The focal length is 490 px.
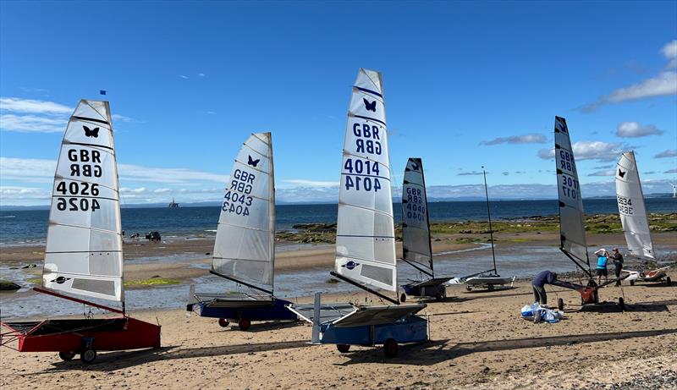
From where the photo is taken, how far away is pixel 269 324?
55.3 ft

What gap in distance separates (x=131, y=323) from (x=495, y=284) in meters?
16.3

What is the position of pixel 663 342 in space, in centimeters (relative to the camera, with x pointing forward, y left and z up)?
(1183, -790, -358)

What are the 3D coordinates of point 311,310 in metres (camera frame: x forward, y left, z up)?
(13.08, 0.72, -3.09)

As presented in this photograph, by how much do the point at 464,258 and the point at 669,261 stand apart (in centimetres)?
1351

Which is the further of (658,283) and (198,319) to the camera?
(658,283)

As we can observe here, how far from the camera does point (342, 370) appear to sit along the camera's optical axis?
10633 mm

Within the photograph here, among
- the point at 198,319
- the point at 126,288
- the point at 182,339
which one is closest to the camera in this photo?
the point at 182,339

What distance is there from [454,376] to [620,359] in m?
3.78

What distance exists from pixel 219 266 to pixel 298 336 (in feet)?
14.2

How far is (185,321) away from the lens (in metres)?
17.7

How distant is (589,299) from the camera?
53.5 ft

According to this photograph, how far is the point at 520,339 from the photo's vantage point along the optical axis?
41.6 ft

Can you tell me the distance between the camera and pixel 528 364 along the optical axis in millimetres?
10461

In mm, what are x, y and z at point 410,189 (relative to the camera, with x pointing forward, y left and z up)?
(23266, -3456, 283)

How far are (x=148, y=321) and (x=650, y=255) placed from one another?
2192 centimetres

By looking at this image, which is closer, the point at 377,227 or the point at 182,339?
the point at 377,227

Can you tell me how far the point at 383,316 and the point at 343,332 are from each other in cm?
101

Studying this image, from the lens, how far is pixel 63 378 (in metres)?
11.0

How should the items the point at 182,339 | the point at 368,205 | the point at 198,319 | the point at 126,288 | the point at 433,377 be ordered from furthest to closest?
the point at 126,288 → the point at 198,319 → the point at 182,339 → the point at 368,205 → the point at 433,377

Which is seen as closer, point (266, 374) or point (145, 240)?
point (266, 374)

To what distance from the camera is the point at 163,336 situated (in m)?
15.1

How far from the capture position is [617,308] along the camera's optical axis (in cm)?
1611
